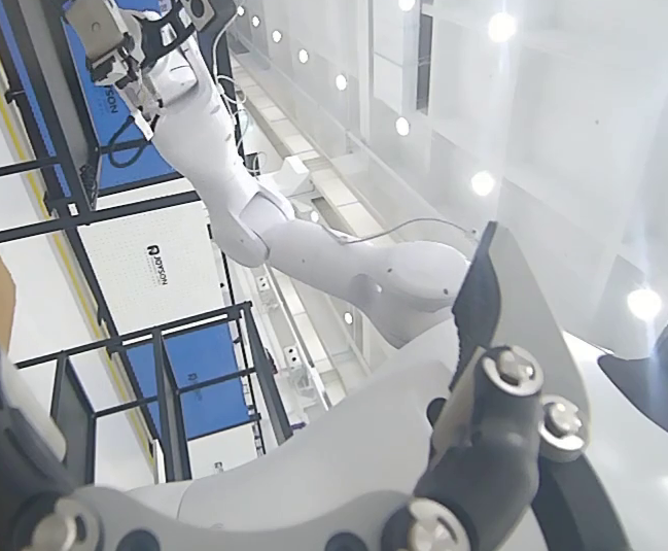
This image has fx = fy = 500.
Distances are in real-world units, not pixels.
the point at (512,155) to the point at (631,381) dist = 17 ft.
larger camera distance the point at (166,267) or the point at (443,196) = The point at (443,196).
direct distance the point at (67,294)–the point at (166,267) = 2 ft.
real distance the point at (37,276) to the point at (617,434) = 10 ft.
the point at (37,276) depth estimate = 9 ft.
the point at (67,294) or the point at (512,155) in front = The point at (67,294).
